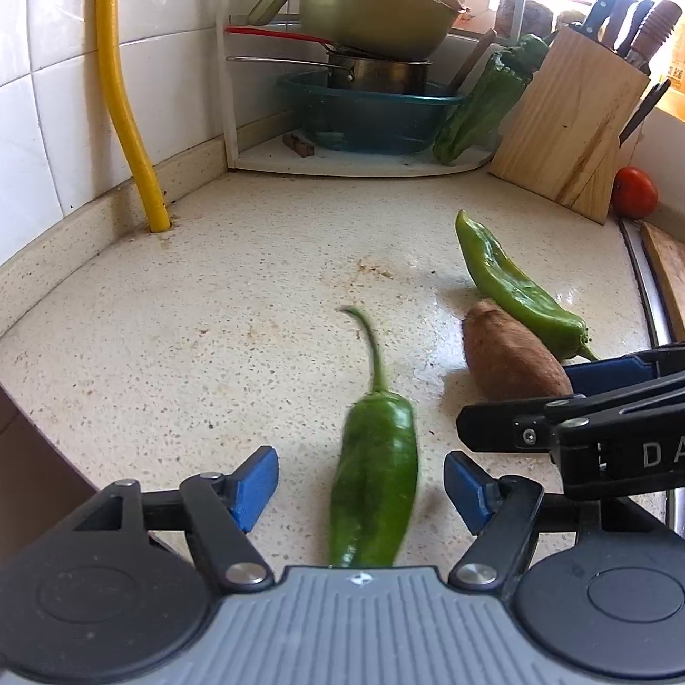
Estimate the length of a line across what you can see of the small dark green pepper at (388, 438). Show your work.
True size ≈ 2.6 cm
Opposite edges: (343, 436), (416, 440)
Apparent size = sqrt((416 - 343)^2 + (440 - 436)^2) = 73 px
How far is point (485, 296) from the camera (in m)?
0.24
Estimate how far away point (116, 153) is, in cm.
24.8
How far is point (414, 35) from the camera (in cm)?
29.8
